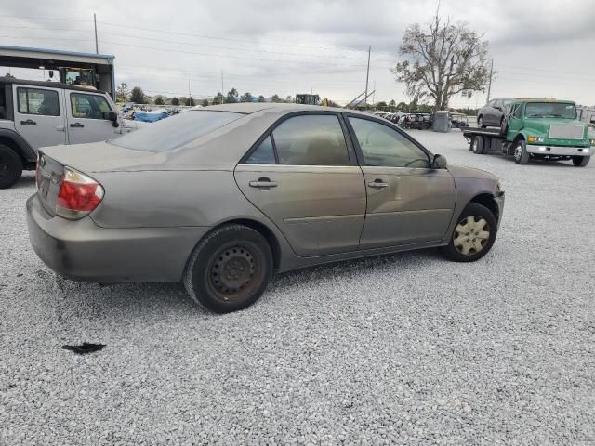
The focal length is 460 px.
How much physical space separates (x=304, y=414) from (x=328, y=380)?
13.2 inches

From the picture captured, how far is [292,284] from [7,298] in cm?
219

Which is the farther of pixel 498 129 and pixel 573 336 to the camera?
pixel 498 129

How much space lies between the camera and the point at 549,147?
14469 mm

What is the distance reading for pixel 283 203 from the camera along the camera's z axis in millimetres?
3350

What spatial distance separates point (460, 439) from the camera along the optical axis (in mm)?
2158

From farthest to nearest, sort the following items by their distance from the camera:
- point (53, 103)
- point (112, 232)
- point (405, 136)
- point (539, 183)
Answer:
point (539, 183)
point (53, 103)
point (405, 136)
point (112, 232)

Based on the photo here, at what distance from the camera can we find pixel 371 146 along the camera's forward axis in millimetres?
3955

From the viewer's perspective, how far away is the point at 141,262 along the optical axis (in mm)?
2920

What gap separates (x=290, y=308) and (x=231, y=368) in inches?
35.5

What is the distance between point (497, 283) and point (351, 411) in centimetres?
247

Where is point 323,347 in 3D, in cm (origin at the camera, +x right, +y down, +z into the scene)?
(17, 80, 294)

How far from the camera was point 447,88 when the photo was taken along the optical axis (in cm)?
5266

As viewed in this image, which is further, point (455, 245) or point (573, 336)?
point (455, 245)

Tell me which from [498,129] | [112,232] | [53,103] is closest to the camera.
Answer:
[112,232]

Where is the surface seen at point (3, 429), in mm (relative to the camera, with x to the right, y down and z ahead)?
(-1345, 946, 2086)

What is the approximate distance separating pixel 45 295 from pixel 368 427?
8.68 ft

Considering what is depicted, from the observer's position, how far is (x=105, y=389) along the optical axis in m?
2.42

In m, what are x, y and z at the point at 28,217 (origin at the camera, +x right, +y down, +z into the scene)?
(-1.93, -0.04, 3.28)

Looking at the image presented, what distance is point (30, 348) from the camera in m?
2.76

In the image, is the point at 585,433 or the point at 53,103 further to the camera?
the point at 53,103

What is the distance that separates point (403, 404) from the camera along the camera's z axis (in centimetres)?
240

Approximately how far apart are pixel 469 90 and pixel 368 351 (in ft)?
182
